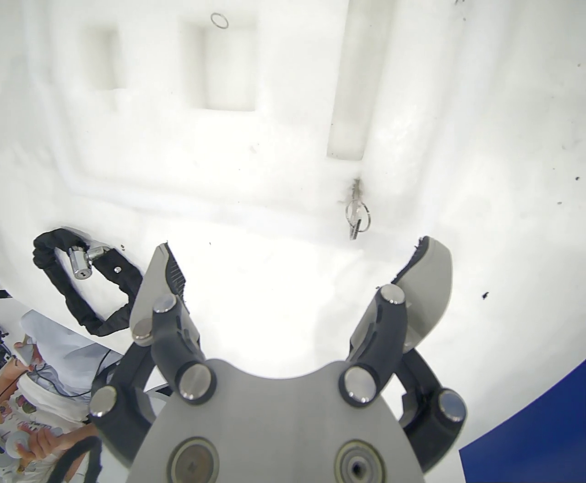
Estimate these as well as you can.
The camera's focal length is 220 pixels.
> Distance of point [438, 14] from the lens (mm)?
92 mm
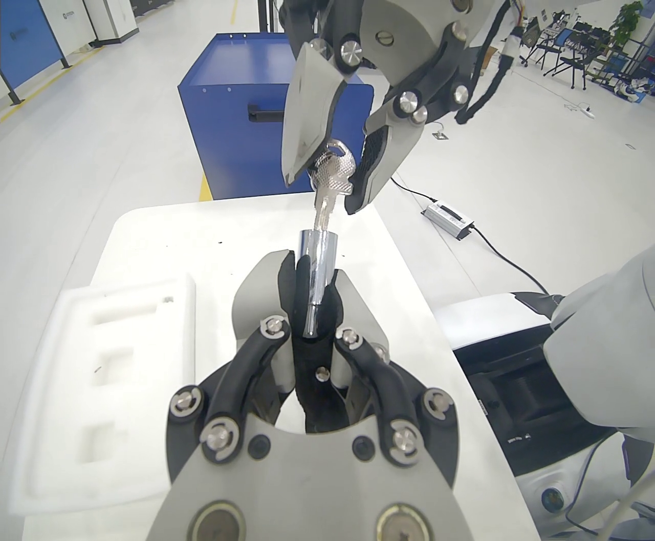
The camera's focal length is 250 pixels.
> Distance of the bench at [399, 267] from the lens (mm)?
489 mm
